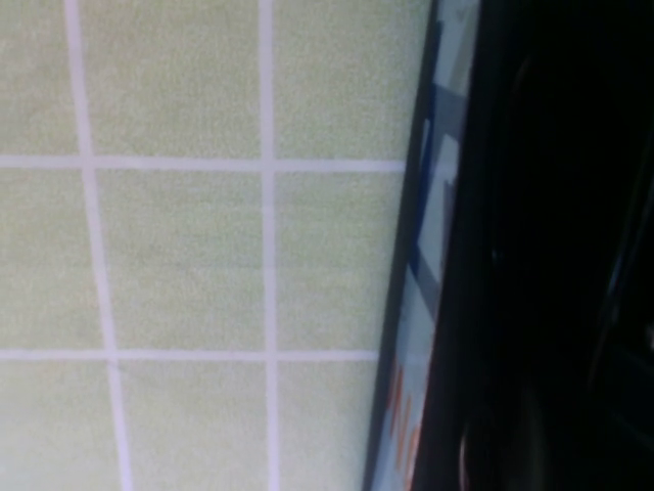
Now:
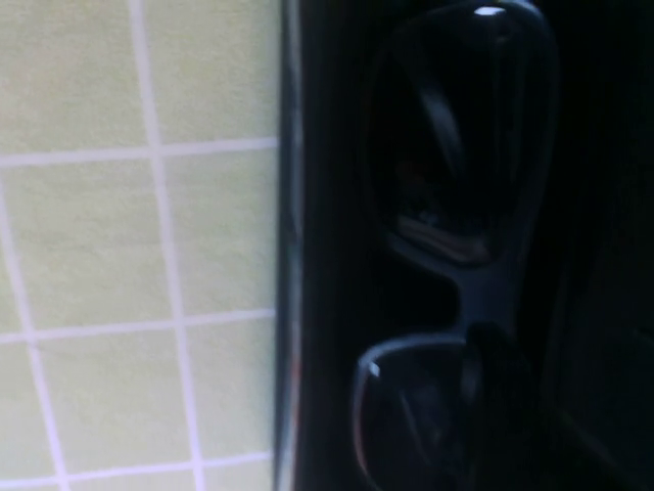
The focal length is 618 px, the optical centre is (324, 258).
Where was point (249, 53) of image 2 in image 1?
[386, 61]
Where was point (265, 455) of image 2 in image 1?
out of view
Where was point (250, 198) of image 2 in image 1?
[366, 226]
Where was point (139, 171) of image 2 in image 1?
[247, 186]
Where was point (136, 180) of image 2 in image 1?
[242, 195]
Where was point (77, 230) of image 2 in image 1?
[173, 245]
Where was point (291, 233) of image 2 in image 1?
[409, 270]
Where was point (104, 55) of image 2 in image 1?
[224, 54]
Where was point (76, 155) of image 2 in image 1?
[181, 163]
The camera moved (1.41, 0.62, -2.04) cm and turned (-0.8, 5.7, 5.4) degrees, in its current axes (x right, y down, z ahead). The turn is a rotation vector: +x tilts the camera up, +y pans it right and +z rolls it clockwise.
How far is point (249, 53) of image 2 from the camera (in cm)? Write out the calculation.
Same point in image 1: (386, 61)
Lens distortion: small
Corrected for the turn = (386, 61) rotated by (0.8, -5.7, -5.4) degrees = (305, 50)
Shift in x = 305 − 249 = 56 px
Pixels from centre = 305 − 324 = -19 px
Depth = (focal length × move right − pixels from centre × move ahead) / shift = (618 × 1.41 − (-19) × (-2.04)) / 56 = (871.38 − 38.76) / 56 = 832.62 / 56 = 14.9 cm
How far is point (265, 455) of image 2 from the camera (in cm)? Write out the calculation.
Same point in image 1: out of view, so can't triangulate
Depth by eye ≈ 19.2 cm
